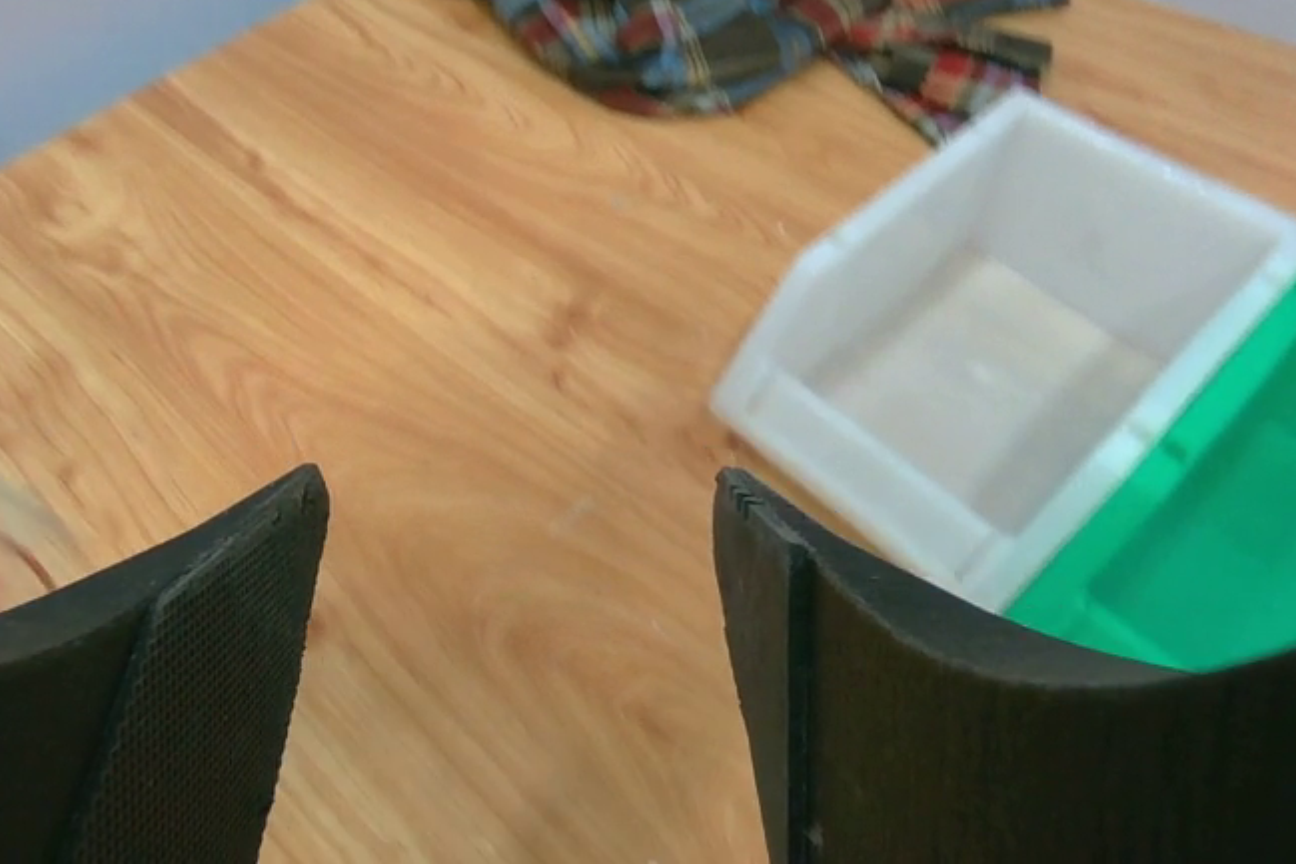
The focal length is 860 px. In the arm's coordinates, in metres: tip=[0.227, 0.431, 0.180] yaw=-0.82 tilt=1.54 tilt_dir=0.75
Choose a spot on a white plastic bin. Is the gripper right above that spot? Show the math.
White plastic bin: pixel (995, 330)
Spot straight below the gripper: (562, 757)
Offset right in the picture ≈ 0.189 m
Offset up in the picture ≈ 0.171 m
Picture right, in the arm's axes = (cos(yaw), sin(yaw)) = (cos(-0.82), sin(-0.82)) = (0.682, -0.731)
Picture up, in the arm's axes = (-sin(yaw), cos(yaw)) = (0.731, 0.682)
Move = offset right · picture right + offset up · picture up = 0.189 · (0.682, -0.731) + 0.171 · (0.731, 0.682) = (0.254, -0.022) m
Target = tip + move = (0.227, 0.431) + (0.254, -0.022) = (0.481, 0.409) m
Distance to move = √(0.254² + (-0.022)²) = 0.255 m
Lined up (within 0.02 m)? 0.255 ≥ 0.02, so no
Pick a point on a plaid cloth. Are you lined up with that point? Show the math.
Plaid cloth: pixel (671, 4)
Spot straight below the gripper: (562, 757)
Offset right in the picture ≈ 0.066 m
Offset up in the picture ≈ 0.395 m
Picture right, in the arm's axes = (cos(yaw), sin(yaw)) = (cos(-0.82), sin(-0.82)) = (0.682, -0.731)
Picture up, in the arm's axes = (-sin(yaw), cos(yaw)) = (0.731, 0.682)
Move = offset right · picture right + offset up · picture up = 0.066 · (0.682, -0.731) + 0.395 · (0.731, 0.682) = (0.334, 0.221) m
Target = tip + move = (0.227, 0.431) + (0.334, 0.221) = (0.561, 0.652) m
Distance to move = √(0.334² + 0.221²) = 0.400 m
Lined up (within 0.02 m)? 0.400 ≥ 0.02, so no
